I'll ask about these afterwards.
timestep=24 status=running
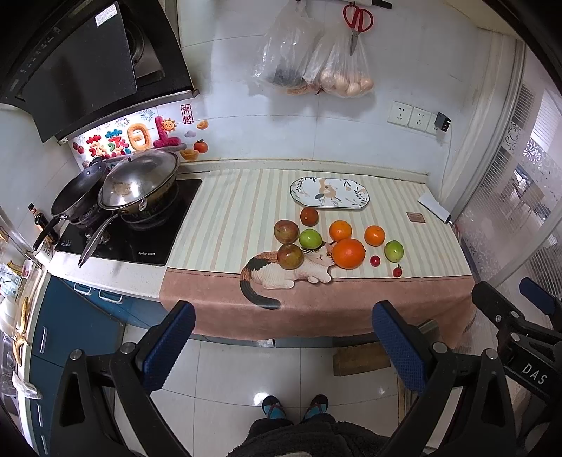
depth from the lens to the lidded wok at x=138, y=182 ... 517 millimetres
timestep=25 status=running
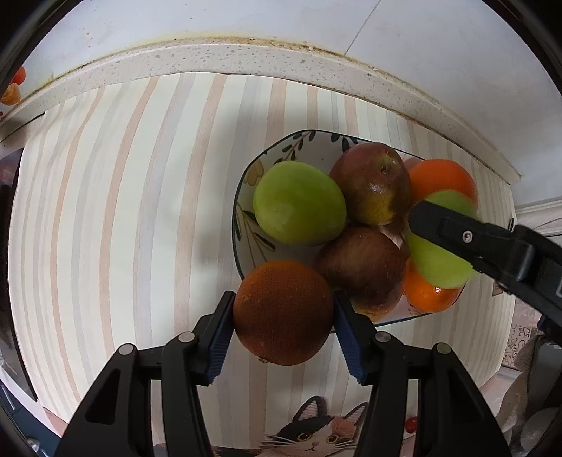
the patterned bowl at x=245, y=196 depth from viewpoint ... 144 millimetres
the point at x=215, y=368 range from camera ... 66 millimetres
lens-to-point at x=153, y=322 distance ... 146 millimetres
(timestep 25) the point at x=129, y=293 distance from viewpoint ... 144 millimetres
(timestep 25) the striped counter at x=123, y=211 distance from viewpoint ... 148 millimetres
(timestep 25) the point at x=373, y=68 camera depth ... 164 millimetres
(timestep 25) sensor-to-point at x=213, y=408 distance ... 146 millimetres
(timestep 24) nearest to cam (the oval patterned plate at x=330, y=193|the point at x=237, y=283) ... the point at x=237, y=283
